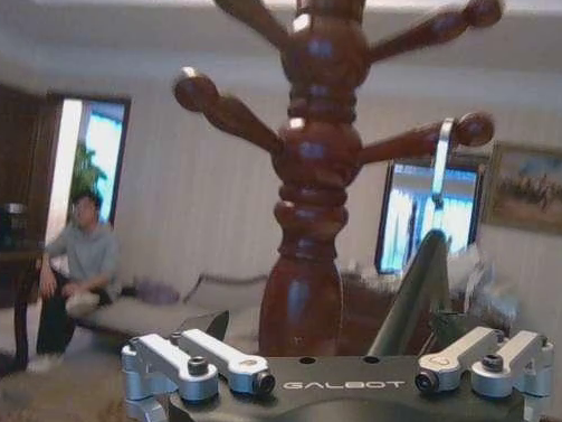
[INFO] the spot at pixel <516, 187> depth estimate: 3.09 m.
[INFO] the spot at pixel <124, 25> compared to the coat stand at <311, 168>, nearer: The coat stand at <311, 168>.
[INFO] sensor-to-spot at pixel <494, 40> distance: 2.61 m.
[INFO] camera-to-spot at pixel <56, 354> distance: 3.10 m.
